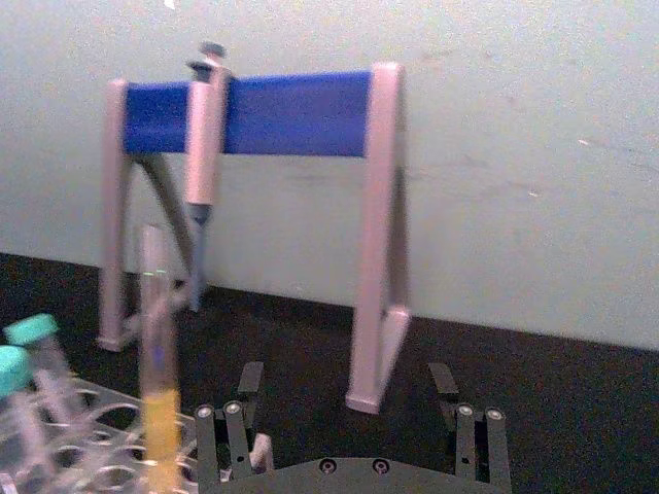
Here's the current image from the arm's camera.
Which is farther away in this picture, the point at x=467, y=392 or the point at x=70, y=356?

The point at x=70, y=356.

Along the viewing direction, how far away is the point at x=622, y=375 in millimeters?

Roughly 370 millimetres.

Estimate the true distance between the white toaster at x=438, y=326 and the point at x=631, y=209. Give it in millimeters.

No white toaster in view.

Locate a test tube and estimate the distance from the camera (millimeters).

x=158, y=341, 224 millimetres

